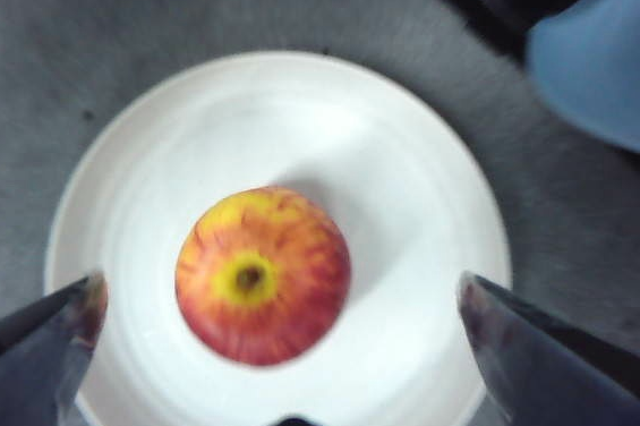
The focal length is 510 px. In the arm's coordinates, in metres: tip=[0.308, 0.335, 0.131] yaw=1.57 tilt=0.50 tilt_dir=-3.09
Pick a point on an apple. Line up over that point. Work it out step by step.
Apple: at (263, 273)
Where the gripper would land: (288, 279)
Error right in the image ≈ -0.009 m
Error up in the image ≈ 0.002 m
Image right, in the arm's axes = (cos(yaw), sin(yaw)) = (cos(1.57), sin(1.57)) = (0.001, 1.000)
Image up, in the arm's axes = (-sin(yaw), cos(yaw)) = (-1.000, 0.001)
Move = error right * image right + error up * image up = -0.009 * (0.001, 1.000) + 0.002 * (-1.000, 0.001) = (-0.002, -0.009) m
Target = tip + move = (0.308, 0.335) + (-0.002, -0.009) = (0.306, 0.326) m
Length of the move = sqrt((-0.002)^2 + (-0.009)^2) = 0.009 m
Lined up to begin with (within 0.02 m)? 0.009 < 0.02, so yes
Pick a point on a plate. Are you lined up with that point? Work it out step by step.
Plate: at (312, 124)
Where the gripper would land: (288, 279)
Error right in the image ≈ 0.009 m
Error up in the image ≈ 0.070 m
Image right, in the arm's axes = (cos(yaw), sin(yaw)) = (cos(1.57), sin(1.57)) = (0.001, 1.000)
Image up, in the arm's axes = (-sin(yaw), cos(yaw)) = (-1.000, 0.001)
Move = error right * image right + error up * image up = 0.009 * (0.001, 1.000) + 0.070 * (-1.000, 0.001) = (-0.070, 0.009) m
Target = tip + move = (0.308, 0.335) + (-0.070, 0.009) = (0.238, 0.344) m
Length of the move = sqrt((-0.070)^2 + 0.009^2) = 0.071 m
Lined up (within 0.02 m)? 0.071 >= 0.02, so no
